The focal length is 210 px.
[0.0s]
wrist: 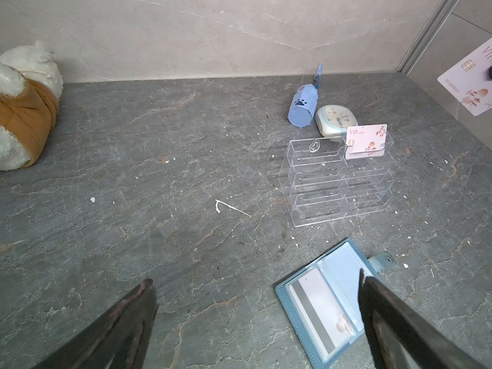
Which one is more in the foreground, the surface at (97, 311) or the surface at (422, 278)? The surface at (97, 311)
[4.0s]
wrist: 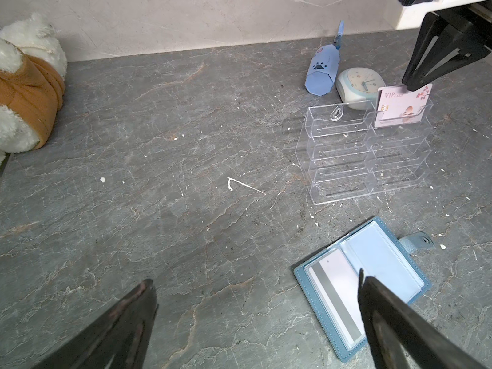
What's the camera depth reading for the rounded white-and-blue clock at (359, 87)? Approximately 16.3 in
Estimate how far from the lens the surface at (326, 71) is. Approximately 15.4 in
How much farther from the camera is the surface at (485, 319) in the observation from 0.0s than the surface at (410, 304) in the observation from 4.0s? 1.7 in
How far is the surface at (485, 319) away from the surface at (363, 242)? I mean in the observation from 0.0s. Approximately 7.8 in
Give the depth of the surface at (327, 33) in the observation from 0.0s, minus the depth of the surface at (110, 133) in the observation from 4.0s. 7.4 in
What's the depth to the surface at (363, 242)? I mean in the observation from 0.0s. Approximately 14.0 in
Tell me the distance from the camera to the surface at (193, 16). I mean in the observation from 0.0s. Approximately 19.1 in
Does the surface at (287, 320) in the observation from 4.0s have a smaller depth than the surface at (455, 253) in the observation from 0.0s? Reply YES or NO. YES
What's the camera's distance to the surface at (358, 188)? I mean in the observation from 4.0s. Approximately 13.2 in
